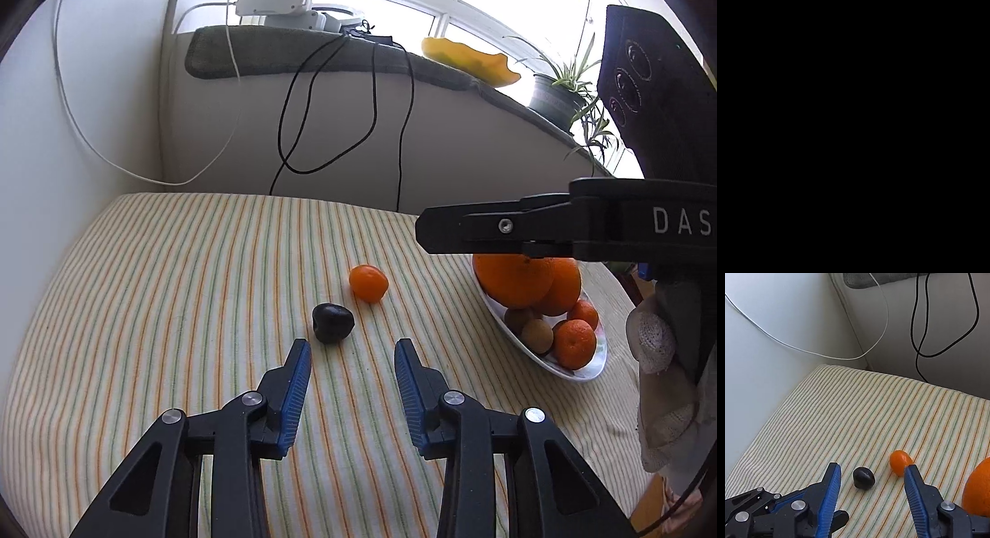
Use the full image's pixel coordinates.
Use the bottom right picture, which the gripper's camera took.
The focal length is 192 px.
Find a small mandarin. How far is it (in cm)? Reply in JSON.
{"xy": [900, 462], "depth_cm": 19.2}
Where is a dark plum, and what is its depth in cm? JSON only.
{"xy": [863, 477], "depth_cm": 19.6}
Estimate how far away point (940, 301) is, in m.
0.270
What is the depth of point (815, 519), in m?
0.072
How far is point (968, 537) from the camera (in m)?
0.055
